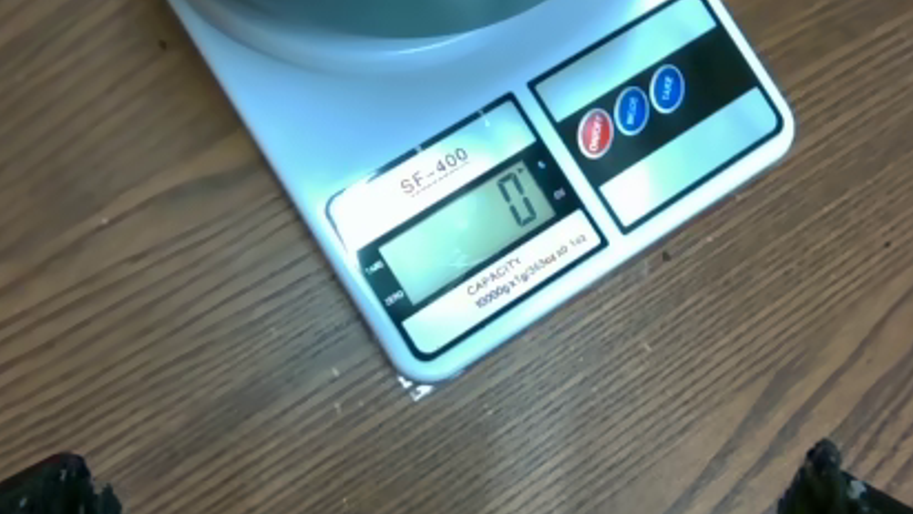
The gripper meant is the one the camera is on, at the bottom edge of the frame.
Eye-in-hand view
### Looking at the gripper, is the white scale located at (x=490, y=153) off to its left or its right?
right

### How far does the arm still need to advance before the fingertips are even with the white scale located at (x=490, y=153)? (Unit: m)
0.137

